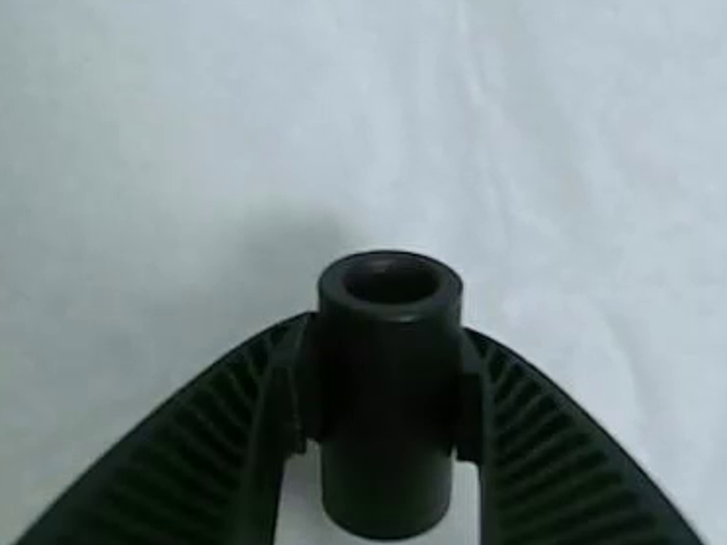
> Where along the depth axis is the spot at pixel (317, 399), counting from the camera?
12.8 centimeters
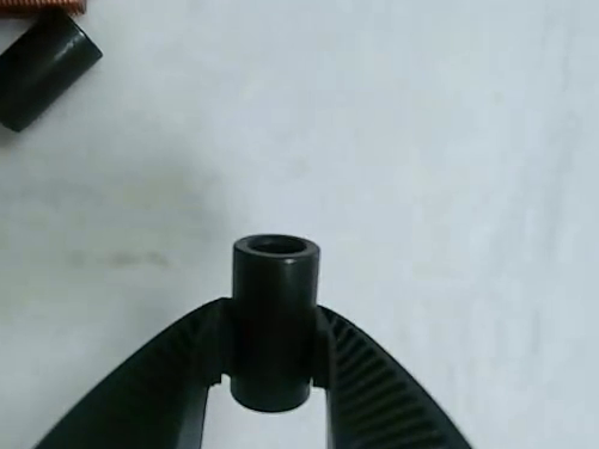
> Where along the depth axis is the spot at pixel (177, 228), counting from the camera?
16.7 centimeters
